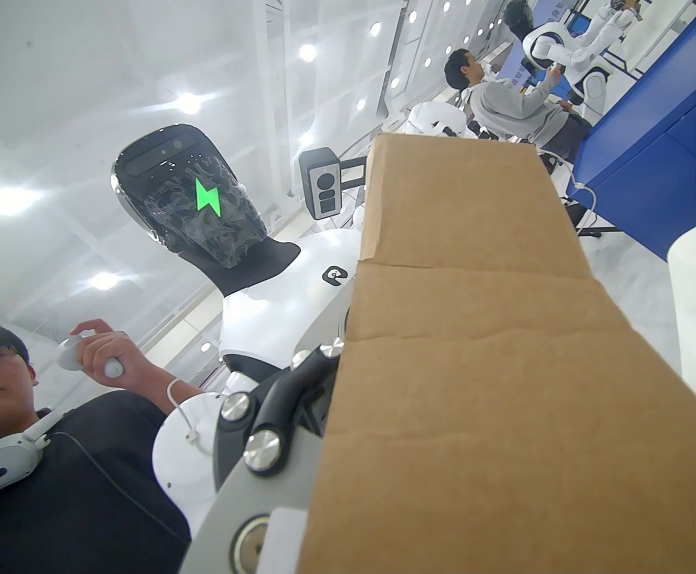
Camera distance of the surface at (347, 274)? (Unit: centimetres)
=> 36.8 cm
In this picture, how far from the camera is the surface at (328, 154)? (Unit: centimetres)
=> 24.9 cm
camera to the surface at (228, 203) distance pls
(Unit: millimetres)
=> 398 mm
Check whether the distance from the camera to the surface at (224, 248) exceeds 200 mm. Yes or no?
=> yes
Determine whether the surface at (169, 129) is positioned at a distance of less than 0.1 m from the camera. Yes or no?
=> no
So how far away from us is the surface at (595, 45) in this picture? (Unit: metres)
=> 1.439 m
